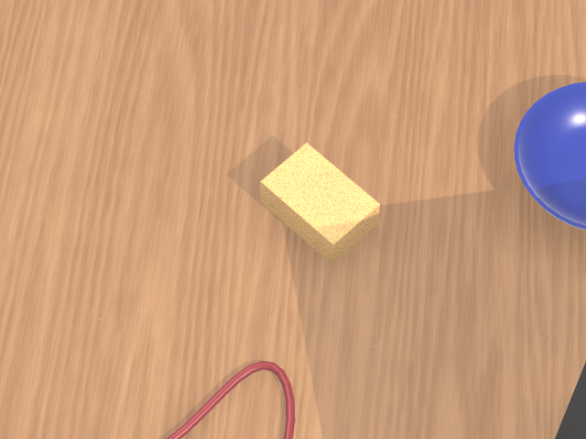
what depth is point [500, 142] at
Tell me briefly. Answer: Roughly 46.7 in from the viewpoint.
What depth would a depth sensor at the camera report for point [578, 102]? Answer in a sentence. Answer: That's 46.5 in.
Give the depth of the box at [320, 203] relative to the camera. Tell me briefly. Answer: 44.2 in or so.
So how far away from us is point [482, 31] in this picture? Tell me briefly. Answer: Depth: 48.7 in.
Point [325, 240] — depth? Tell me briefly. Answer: 43.8 in or so.
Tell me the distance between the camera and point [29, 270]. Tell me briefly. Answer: Roughly 44.4 in from the viewpoint.
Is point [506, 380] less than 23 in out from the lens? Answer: no
